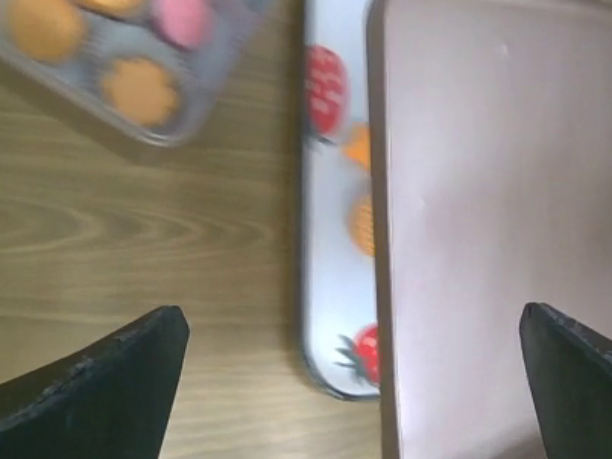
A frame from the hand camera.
the worktop @ (96, 260) observed depth = 367 mm
estimated 3D distance, the spot at pixel (398, 380) to the worktop @ (96, 260) = 230 mm
lens-to-spot at pixel (398, 380) distance = 202 mm
the spot at pixel (503, 280) camera depth = 229 mm
